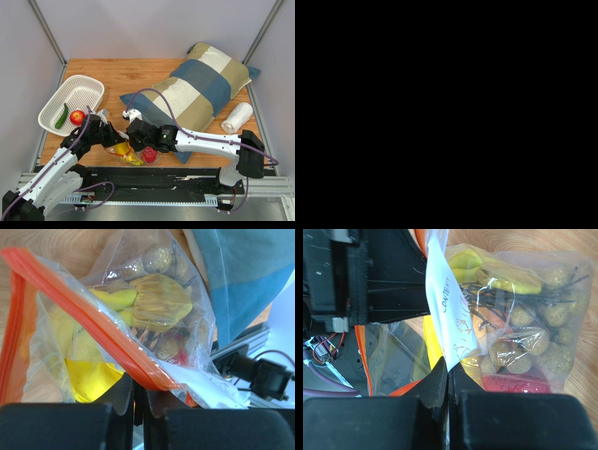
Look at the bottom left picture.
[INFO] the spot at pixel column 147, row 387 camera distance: 0.092 metres
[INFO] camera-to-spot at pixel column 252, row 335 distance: 0.638 metres
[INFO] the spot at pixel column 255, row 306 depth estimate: 0.302 metres
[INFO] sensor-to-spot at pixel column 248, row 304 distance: 0.295 metres
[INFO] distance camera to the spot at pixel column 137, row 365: 0.089 metres
